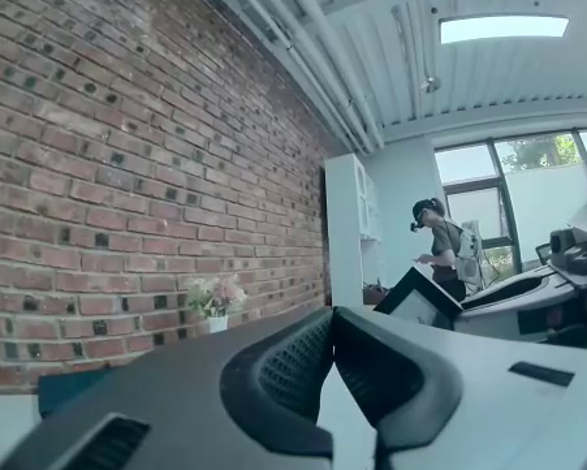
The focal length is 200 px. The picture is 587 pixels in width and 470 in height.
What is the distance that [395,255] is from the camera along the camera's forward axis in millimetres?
2328

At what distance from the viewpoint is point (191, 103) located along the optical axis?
0.714 meters

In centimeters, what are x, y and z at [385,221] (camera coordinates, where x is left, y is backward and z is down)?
(-122.6, -243.4, -16.0)

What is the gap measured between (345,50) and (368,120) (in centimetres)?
78.5

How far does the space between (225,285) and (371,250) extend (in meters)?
1.754

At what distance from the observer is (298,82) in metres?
1.477

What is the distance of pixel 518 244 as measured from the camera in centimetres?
159.5

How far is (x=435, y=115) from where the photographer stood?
2031 millimetres

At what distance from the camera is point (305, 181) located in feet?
4.781

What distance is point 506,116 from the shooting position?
55.39 inches

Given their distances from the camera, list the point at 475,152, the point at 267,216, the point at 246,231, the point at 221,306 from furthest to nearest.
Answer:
the point at 475,152 → the point at 267,216 → the point at 246,231 → the point at 221,306

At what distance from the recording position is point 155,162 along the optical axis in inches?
24.31

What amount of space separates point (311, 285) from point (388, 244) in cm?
149.9

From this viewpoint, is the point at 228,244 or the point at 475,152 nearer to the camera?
the point at 228,244

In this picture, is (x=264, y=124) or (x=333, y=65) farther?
(x=333, y=65)

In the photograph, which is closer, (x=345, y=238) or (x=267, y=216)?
(x=267, y=216)

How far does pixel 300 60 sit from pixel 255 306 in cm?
171.1

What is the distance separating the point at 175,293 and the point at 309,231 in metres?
0.976

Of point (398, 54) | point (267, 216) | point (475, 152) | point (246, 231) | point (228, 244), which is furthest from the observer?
point (475, 152)

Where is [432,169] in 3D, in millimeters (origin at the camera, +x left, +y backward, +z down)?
(-1863, -2146, -866)

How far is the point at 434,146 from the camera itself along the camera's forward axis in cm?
230.3

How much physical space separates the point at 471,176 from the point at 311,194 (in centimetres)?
252.6

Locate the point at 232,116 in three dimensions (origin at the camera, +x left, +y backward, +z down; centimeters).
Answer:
(33.0, -89.9, -58.5)
